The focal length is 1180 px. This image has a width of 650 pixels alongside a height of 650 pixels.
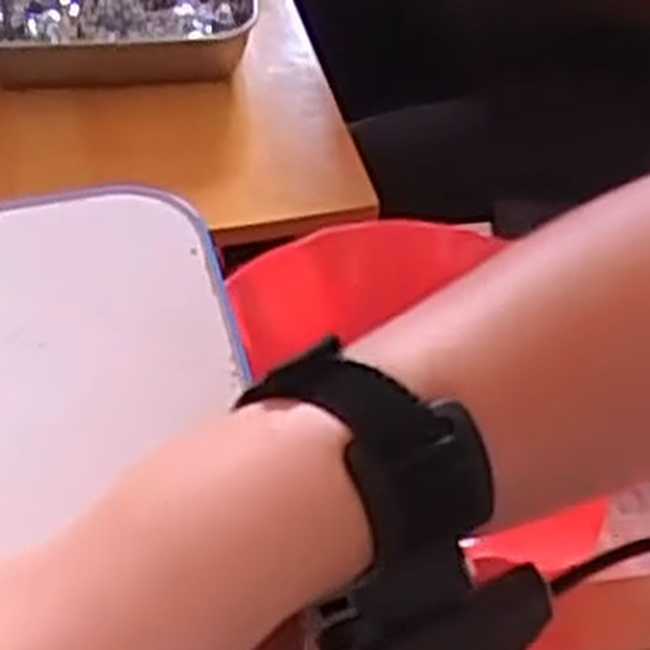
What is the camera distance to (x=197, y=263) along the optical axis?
48.0cm

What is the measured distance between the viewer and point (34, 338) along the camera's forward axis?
45.7 centimetres

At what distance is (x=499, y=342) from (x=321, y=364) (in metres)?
0.053

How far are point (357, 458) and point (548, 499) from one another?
73 mm

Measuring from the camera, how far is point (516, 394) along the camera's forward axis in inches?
12.35

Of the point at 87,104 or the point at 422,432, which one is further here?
the point at 87,104

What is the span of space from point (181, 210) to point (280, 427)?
0.784 feet

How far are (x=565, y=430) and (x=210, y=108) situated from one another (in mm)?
534

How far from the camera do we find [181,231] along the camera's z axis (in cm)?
49.0

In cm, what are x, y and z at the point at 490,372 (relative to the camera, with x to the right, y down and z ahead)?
(4.2, 1.2, 31.3)

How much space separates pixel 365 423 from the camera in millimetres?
278

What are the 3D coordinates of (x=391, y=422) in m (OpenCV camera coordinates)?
(0.015, 0.023, 0.281)

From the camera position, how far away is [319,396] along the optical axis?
0.920 feet

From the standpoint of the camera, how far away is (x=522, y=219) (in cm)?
76.1

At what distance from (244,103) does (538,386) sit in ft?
1.727

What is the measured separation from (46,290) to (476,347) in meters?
0.219

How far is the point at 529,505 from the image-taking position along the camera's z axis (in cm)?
32.1

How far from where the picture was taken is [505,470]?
1.031 feet

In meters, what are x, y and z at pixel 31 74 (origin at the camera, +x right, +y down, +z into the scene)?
(-0.201, -0.172, 0.797)
